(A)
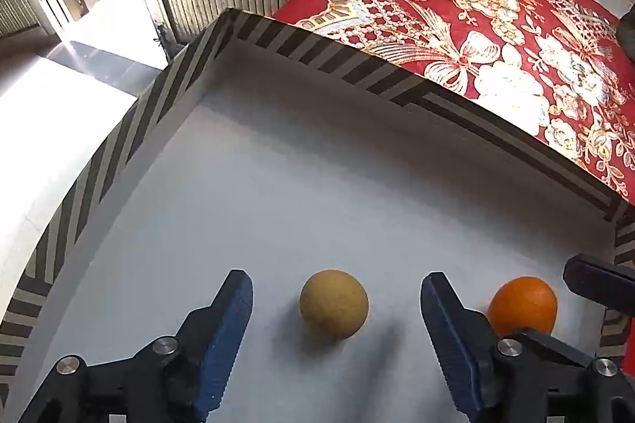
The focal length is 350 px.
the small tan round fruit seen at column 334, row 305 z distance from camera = 4 inches.
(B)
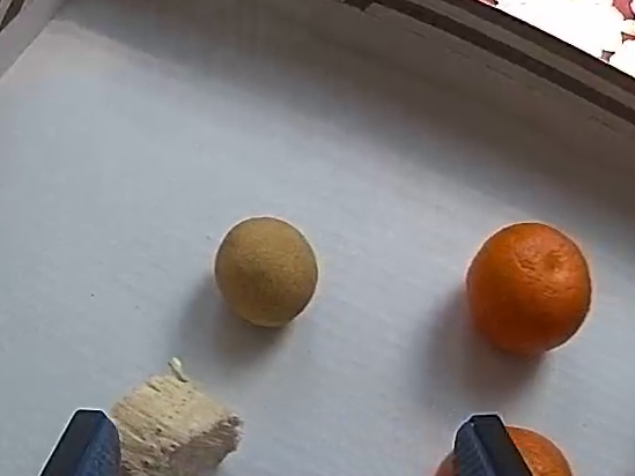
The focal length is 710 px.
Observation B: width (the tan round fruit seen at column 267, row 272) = 1 inch.
